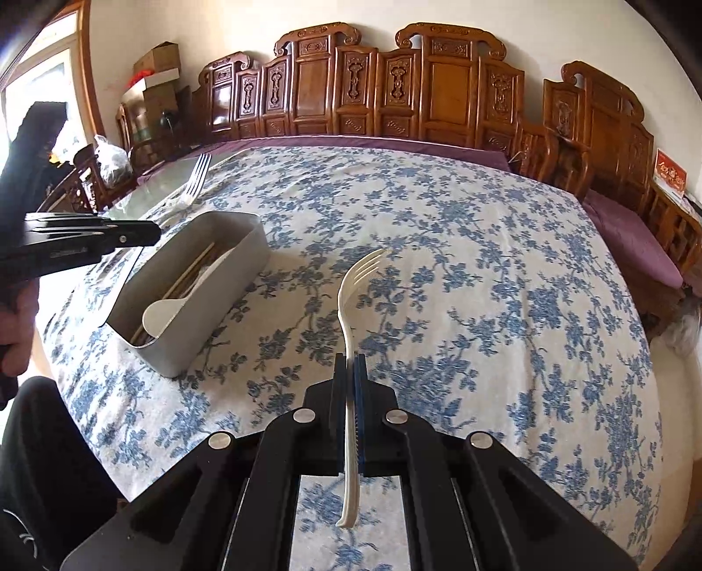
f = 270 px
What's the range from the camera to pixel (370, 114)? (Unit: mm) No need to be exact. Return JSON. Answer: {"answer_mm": 1100}
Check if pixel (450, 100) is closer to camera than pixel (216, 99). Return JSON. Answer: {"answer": true}
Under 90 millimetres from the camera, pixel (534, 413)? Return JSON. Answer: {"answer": false}
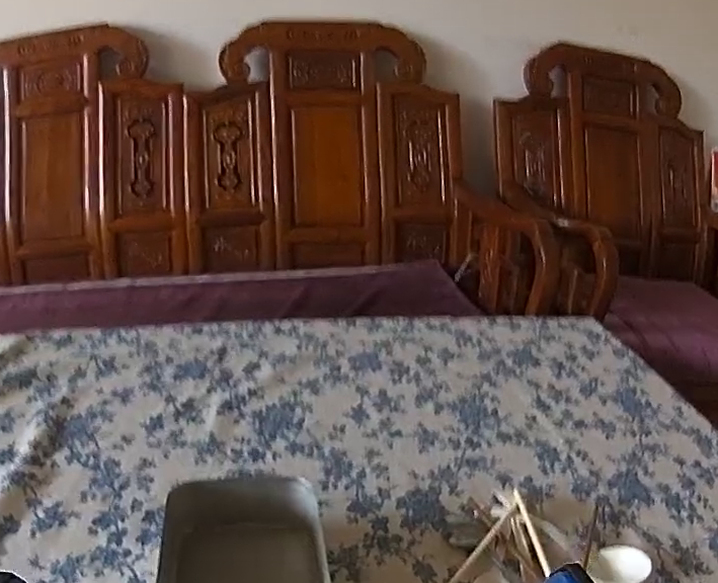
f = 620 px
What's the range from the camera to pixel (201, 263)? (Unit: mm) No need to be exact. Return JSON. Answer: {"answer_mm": 1541}
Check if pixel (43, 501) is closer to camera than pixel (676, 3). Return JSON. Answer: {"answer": true}
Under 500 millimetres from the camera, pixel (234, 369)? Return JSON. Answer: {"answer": false}
